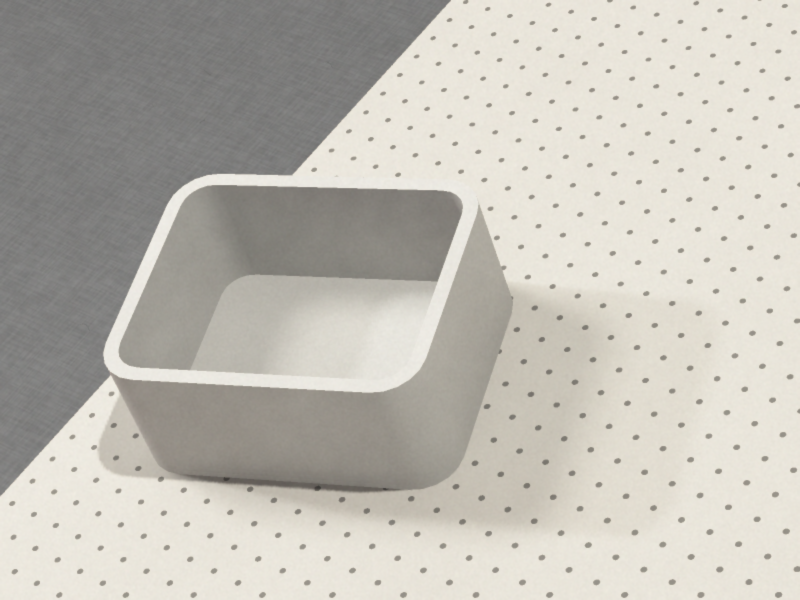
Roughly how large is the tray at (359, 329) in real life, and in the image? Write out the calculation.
Actual size ≈ 11.1 cm
Opposite edges: (119, 313), (502, 339)
Apparent size = √((502 − 119)² + (339 − 313)²) = 384 px
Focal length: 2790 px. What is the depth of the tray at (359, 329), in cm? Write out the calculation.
Distance = focal length × actual size / apparent size = 2790 × 11.1 / 384 = 80.6 cm
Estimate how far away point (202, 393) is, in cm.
78.0
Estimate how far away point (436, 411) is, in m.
0.771
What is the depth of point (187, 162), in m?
2.020
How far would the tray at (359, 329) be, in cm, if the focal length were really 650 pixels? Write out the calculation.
Distance = focal length × actual size / apparent size = 650 × 11.1 / 384 = 18.8 cm
